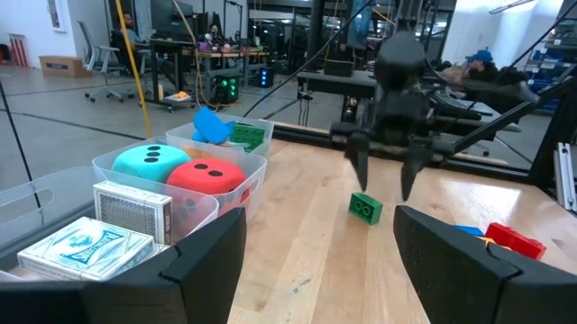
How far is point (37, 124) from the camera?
8.955 feet

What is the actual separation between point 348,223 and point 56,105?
157.34 inches

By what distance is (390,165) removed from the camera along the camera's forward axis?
2.335 ft

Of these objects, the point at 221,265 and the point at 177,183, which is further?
the point at 177,183

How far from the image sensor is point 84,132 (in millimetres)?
2663

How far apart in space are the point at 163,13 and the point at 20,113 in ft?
6.07

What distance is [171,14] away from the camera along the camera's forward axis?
343.3 centimetres

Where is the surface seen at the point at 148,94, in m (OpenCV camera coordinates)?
(-1.810, -0.901, 3.681)

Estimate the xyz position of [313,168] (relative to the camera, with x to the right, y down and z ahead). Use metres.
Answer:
(0.049, 0.008, 0.645)

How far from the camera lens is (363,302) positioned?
31.7 cm

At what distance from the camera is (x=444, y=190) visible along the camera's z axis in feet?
2.00

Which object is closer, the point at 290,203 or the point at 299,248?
the point at 299,248

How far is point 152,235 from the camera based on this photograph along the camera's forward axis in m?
0.33

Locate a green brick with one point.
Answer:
[366, 209]

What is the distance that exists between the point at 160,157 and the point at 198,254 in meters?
0.36

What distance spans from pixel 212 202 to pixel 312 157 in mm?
407

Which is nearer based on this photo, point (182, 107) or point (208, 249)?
point (208, 249)

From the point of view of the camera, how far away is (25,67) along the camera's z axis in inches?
186.83
